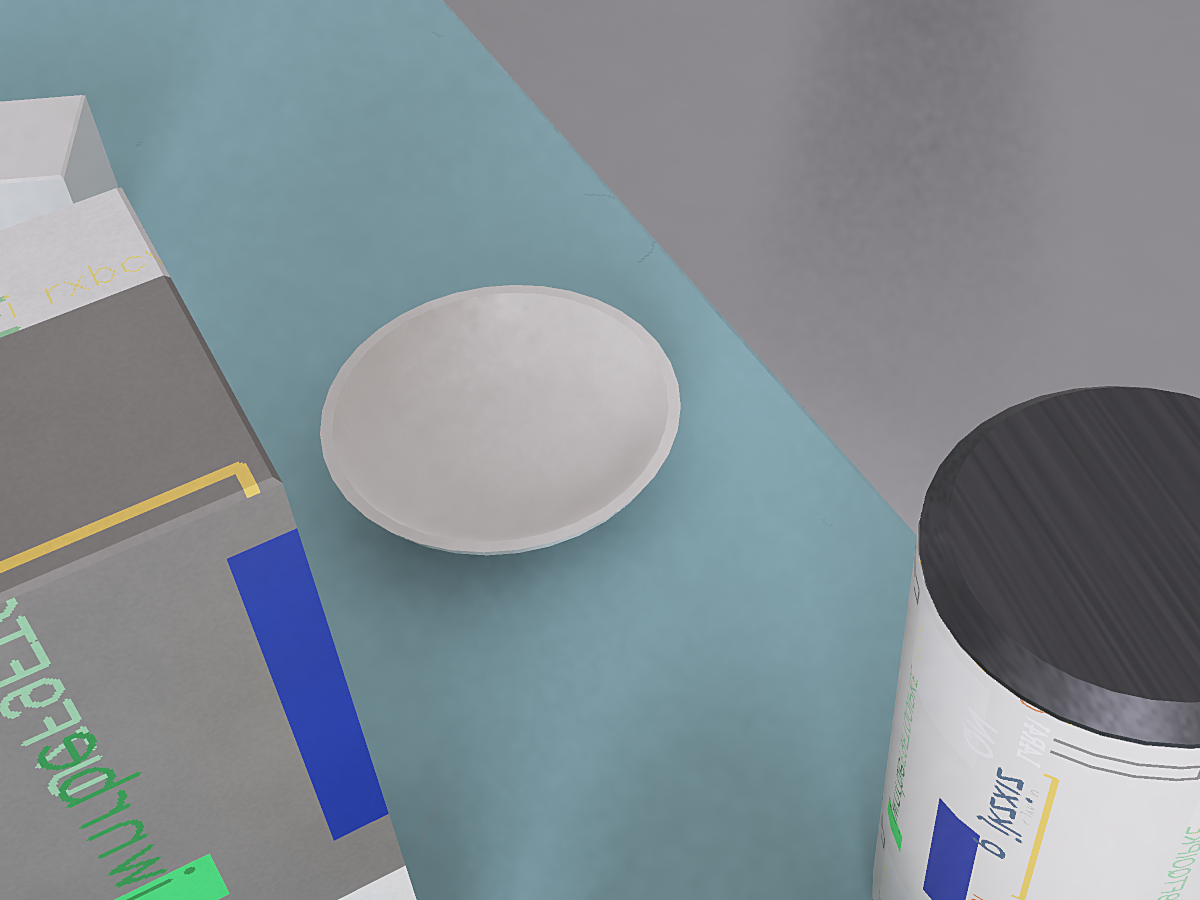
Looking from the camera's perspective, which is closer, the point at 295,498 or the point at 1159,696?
the point at 1159,696

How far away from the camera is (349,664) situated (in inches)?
15.01

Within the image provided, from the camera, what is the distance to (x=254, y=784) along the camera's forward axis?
233 millimetres

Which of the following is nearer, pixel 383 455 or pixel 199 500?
pixel 199 500

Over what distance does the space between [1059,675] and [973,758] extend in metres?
0.028

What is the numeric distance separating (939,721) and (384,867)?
9.1cm

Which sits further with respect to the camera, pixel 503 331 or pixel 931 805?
pixel 503 331

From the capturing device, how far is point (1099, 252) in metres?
1.575

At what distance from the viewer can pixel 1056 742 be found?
0.230 metres

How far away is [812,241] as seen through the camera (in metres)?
1.611

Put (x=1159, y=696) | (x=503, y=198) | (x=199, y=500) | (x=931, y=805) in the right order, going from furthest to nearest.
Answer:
(x=503, y=198), (x=931, y=805), (x=1159, y=696), (x=199, y=500)

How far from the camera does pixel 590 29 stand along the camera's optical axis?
6.126 feet

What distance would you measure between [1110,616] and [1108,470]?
0.089ft

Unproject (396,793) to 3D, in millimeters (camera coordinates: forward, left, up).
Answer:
(358, 44, -74)

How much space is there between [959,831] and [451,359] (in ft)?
0.696

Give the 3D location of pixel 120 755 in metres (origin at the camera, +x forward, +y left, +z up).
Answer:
(0.214, 0.062, -0.040)

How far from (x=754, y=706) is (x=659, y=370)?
9.1cm

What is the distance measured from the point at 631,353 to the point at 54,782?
23.4 centimetres

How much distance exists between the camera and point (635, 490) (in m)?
0.386

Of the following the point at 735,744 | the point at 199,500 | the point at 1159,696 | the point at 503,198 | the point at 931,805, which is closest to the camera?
the point at 199,500

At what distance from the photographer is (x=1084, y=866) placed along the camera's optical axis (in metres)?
0.250

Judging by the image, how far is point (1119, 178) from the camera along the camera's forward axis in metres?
1.643

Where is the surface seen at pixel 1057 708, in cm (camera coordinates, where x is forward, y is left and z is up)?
(22.6, -6.2, -3.5)
